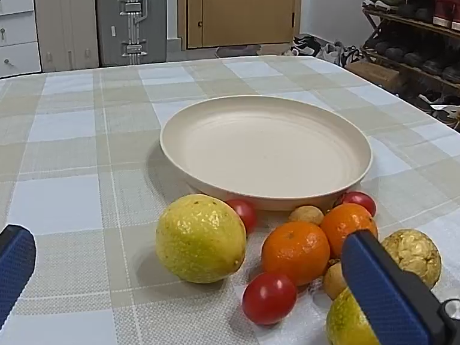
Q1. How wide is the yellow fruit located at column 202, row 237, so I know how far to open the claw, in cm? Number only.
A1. 5.0

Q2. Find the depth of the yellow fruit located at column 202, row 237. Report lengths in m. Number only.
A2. 0.189

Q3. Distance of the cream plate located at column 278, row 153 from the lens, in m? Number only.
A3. 0.350

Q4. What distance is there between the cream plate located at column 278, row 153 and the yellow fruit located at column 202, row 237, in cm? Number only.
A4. 18.2

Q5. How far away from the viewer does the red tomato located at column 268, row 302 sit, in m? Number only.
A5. 0.171

